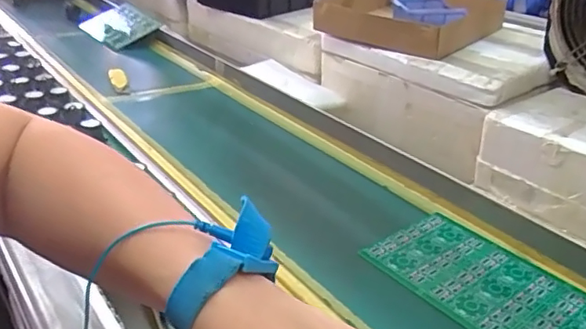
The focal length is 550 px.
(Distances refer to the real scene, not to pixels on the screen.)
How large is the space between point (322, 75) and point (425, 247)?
0.473 meters

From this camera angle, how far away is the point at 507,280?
0.427 metres

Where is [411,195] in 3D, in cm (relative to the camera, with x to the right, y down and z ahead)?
(12.1, 3.1, 55.1)

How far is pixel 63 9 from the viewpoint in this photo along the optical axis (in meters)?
1.198

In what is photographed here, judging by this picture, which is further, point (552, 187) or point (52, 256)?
point (552, 187)

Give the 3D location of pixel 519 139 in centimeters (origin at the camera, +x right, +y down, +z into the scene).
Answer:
(24.7, -2.8, 57.9)

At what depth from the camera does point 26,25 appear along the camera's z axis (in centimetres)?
112.9

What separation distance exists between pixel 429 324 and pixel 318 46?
57.8 centimetres

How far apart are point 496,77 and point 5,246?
530 millimetres

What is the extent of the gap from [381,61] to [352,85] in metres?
0.084

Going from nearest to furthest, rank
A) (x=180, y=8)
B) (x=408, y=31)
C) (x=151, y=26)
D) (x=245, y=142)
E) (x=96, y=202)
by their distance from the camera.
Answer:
(x=96, y=202) < (x=245, y=142) < (x=408, y=31) < (x=151, y=26) < (x=180, y=8)

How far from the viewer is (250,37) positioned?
1.041 m

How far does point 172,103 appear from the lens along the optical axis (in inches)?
31.43

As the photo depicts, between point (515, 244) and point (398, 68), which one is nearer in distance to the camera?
point (515, 244)

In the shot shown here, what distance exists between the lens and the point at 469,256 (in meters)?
0.458

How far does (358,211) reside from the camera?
0.519m

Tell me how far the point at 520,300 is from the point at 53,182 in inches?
13.06

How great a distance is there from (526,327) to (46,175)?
33.1cm

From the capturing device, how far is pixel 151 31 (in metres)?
1.039

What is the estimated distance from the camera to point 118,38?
3.463 feet

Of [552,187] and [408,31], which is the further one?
[408,31]

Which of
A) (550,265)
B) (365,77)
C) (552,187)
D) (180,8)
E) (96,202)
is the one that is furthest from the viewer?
(180,8)

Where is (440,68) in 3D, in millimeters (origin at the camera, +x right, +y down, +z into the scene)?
(189, -123, 685)
